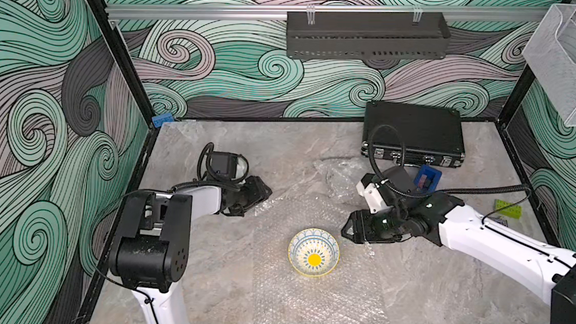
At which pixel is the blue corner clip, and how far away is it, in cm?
(158, 121), 124.4 cm
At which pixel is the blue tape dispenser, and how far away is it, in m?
(427, 177), 1.007 m
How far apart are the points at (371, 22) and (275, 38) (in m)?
0.274
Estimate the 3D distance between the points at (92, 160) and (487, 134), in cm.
116.8
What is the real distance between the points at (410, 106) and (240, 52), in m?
0.577
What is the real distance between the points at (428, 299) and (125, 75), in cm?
103.4
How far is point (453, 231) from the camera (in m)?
0.568
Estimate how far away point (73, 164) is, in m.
0.887
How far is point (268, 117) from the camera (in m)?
1.271
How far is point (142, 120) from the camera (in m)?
1.238
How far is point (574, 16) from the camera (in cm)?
91.1
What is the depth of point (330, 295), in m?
0.863
